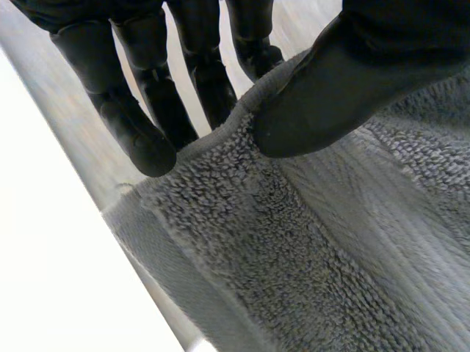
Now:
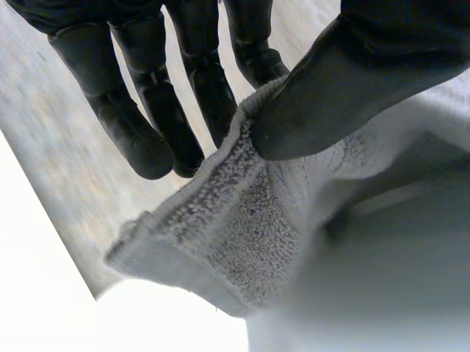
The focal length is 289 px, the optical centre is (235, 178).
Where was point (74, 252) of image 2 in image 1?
[165, 312]
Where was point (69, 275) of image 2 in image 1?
[165, 334]
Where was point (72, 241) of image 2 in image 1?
[162, 302]
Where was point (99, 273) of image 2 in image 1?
[187, 329]
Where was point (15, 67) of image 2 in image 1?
[108, 163]
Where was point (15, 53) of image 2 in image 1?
[108, 153]
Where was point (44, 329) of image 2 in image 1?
out of view
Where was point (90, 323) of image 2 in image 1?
out of view
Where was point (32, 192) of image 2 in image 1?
[129, 264]
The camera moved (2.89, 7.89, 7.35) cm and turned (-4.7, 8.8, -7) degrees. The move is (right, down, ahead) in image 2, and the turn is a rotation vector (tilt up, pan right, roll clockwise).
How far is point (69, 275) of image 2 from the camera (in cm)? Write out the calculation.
Match in image 1: (165, 334)
Lens distortion: small
Without the rotation = (165, 334) rotated by (4.7, -8.8, 7) degrees = (102, 300)
Shift in x = 102 - 69 = 33 px
Pixels from centre = 102 - 235 = -133 px
Depth = (focal length * move right - pixels from centre * move ahead) / shift = (289 * 2.89 - (-133) * 7.35) / 33 = (835.21 - (-977.55)) / 33 = 1812.76 / 33 = 54.9 cm
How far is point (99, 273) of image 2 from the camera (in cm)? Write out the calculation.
Match in image 1: (187, 329)
Lens distortion: small
Without the rotation = (187, 329) rotated by (4.7, -8.8, 7) degrees = (126, 296)
Shift in x = 126 - 99 = 27 px
Pixels from centre = 126 - 235 = -109 px
Depth = (focal length * move right - pixels from centre * move ahead) / shift = (289 * 2.89 - (-109) * 7.35) / 27 = (835.21 - (-801.15)) / 27 = 1636.36 / 27 = 60.6 cm
